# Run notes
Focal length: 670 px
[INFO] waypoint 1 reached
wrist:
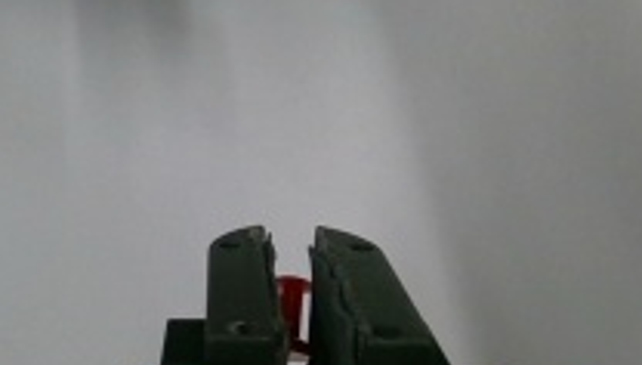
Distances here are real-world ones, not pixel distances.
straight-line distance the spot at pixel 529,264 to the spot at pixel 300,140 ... 7.7 centimetres
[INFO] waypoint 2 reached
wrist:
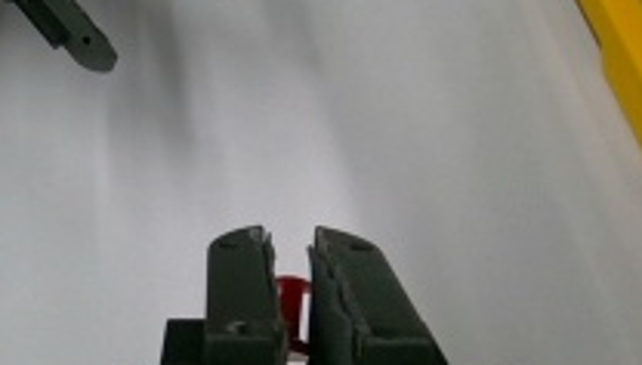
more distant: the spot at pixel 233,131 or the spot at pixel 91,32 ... the spot at pixel 233,131
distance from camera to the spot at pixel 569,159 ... 29.9 centimetres
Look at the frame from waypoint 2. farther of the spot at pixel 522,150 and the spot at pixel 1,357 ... the spot at pixel 522,150
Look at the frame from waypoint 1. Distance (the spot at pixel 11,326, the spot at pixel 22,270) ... 1.8 centimetres
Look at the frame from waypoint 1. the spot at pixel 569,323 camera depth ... 18.9 centimetres
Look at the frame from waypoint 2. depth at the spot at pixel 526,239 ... 27.9 centimetres
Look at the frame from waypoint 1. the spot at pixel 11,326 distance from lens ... 19.3 centimetres
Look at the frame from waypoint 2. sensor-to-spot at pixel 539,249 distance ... 27.7 centimetres
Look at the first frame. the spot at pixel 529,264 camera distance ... 19.7 centimetres
